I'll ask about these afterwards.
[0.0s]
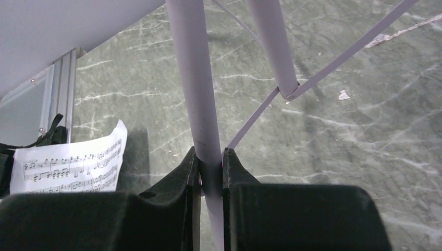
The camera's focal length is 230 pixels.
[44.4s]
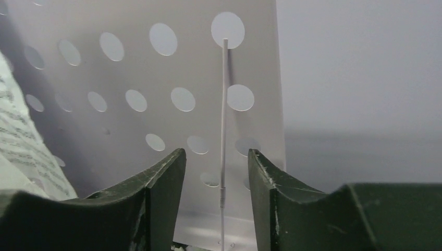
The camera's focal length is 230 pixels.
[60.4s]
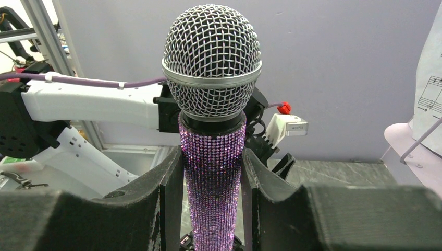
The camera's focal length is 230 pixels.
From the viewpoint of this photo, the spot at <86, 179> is 42 cm away.
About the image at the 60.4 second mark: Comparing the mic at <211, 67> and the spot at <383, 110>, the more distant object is the spot at <383, 110>.
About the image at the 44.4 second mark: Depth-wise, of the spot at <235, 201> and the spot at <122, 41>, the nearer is the spot at <122, 41>.
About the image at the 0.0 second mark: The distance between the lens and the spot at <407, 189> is 20 cm.
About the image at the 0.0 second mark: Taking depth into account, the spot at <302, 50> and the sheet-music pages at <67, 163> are 40 cm apart.
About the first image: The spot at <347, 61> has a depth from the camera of 27 cm.
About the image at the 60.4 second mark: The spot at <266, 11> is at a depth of 53 cm.
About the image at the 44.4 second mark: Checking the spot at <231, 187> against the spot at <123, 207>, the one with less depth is the spot at <123, 207>.
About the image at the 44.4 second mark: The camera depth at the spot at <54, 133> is 24 cm.
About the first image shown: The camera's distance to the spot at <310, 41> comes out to 29 cm.
